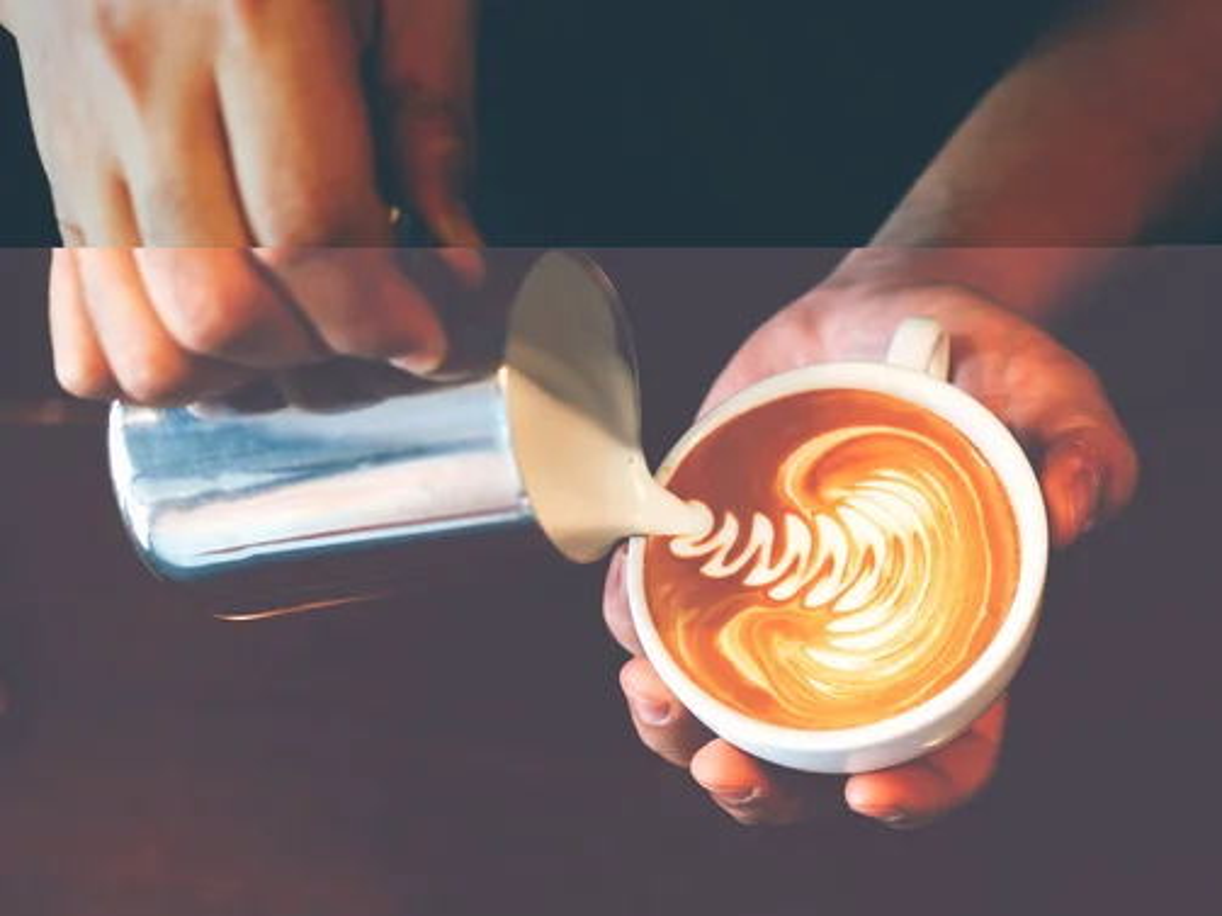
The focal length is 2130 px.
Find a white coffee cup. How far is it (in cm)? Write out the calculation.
Location: (968, 688)
Edge pixels: (812, 771), (938, 324)
Size in pixels = sqrt((938 - 812)**2 + (771 - 324)**2) = 464 px
Actual size ~ 10.9 cm
Distance = focal length * actual size / size in pixels = 2130 * 10.9 / 464 = 50.0 cm
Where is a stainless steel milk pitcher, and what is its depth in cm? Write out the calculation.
Location: (382, 465)
Edge pixels: (139, 552), (635, 382)
Size in pixels = sqrt((635 - 139)**2 + (552 - 382)**2) = 524 px
Actual size ~ 11.6 cm
Distance = focal length * actual size / size in pixels = 2130 * 11.6 / 524 = 47.2 cm
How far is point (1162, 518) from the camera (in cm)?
62.5
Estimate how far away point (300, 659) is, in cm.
63.6
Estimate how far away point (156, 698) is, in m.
0.642
